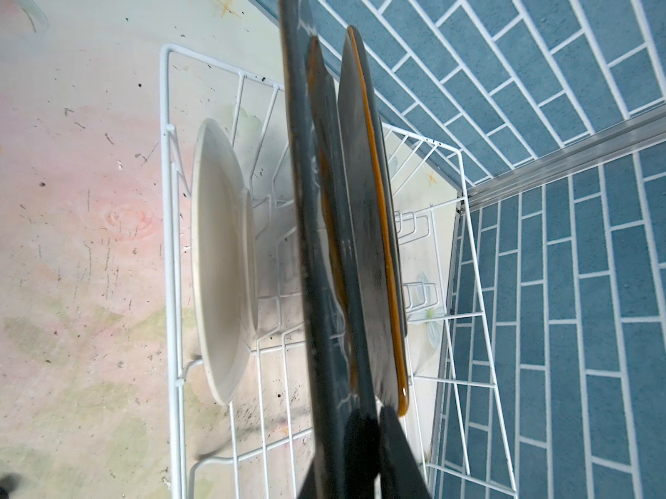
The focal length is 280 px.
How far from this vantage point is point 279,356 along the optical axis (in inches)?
12.18

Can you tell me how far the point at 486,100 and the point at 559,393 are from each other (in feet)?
1.35

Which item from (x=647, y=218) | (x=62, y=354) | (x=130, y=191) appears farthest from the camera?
(x=647, y=218)

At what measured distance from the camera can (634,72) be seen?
33.4 cm

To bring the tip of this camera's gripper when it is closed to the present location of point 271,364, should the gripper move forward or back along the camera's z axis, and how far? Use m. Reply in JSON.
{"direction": "forward", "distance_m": 0.211}

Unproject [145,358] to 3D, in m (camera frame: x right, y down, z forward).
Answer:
(-0.159, 0.088, 0.254)

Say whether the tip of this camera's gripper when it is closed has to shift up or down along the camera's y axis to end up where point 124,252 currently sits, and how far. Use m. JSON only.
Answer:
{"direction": "up", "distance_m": 0.051}

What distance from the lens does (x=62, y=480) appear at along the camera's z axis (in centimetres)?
21.5

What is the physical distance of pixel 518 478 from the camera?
0.35 m

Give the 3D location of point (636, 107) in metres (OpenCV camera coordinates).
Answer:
(0.427, -0.189, 0.365)

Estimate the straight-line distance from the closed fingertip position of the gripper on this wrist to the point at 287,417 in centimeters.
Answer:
24.3

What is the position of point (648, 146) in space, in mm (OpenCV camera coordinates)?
(462, -143, 376)

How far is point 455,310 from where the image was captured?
54.6cm

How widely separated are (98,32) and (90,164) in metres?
0.12

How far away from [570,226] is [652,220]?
0.304 feet

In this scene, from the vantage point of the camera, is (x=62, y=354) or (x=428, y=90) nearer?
(x=62, y=354)

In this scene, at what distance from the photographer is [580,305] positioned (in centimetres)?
36.7

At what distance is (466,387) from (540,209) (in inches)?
12.80

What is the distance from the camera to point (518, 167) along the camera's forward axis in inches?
20.10

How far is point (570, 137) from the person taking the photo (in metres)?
0.43

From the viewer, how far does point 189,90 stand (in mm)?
322

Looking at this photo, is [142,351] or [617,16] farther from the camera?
[617,16]

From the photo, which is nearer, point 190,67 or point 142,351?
point 142,351

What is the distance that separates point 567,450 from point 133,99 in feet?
1.99

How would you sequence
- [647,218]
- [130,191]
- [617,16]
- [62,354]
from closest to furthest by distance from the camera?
[62,354]
[130,191]
[617,16]
[647,218]

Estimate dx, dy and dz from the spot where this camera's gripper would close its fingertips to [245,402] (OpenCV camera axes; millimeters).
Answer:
(-93, 89, 192)

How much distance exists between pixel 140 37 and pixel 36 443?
1.108 feet
